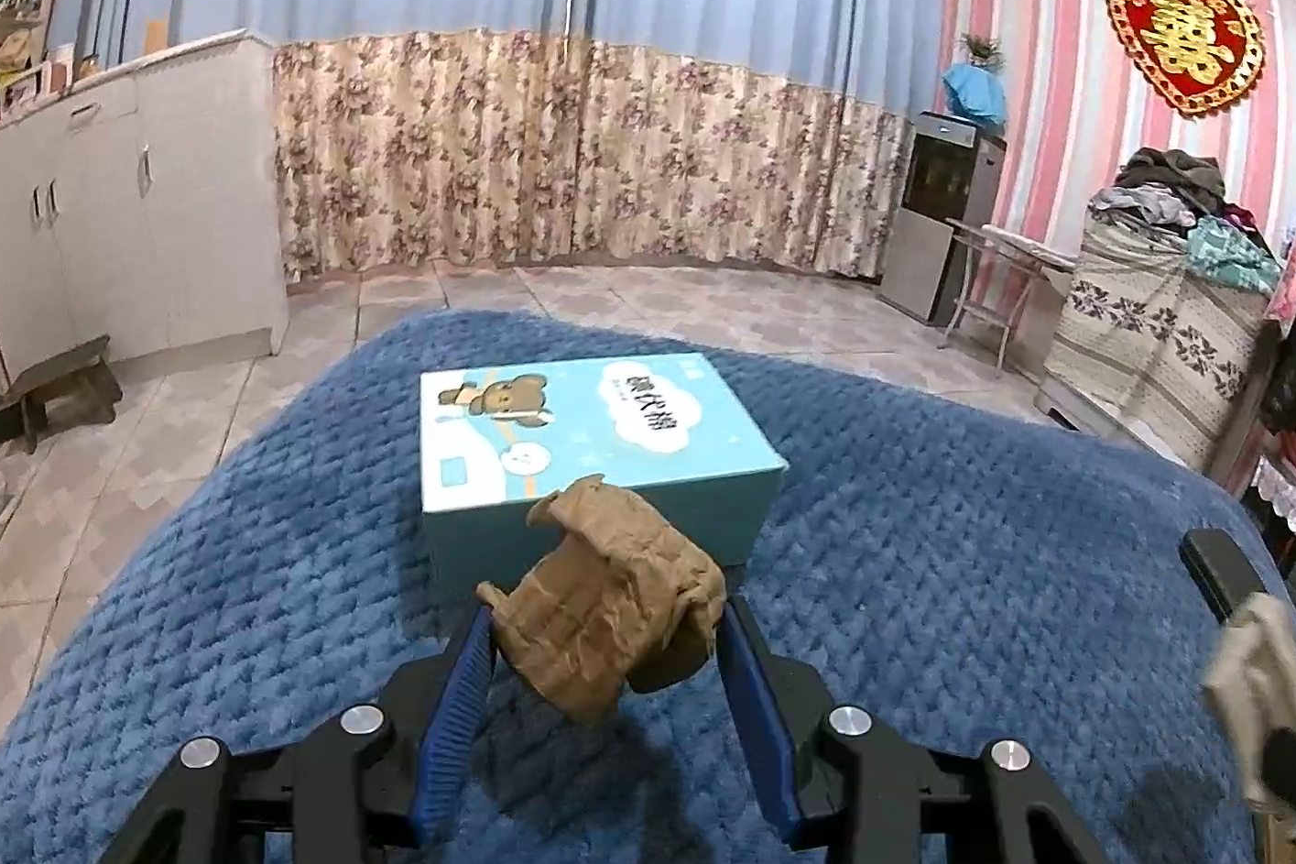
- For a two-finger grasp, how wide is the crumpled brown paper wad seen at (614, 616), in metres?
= 0.045
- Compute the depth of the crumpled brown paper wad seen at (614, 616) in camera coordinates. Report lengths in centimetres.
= 10.7
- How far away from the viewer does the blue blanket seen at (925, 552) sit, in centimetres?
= 20.4
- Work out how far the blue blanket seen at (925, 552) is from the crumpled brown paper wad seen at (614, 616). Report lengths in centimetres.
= 16.2
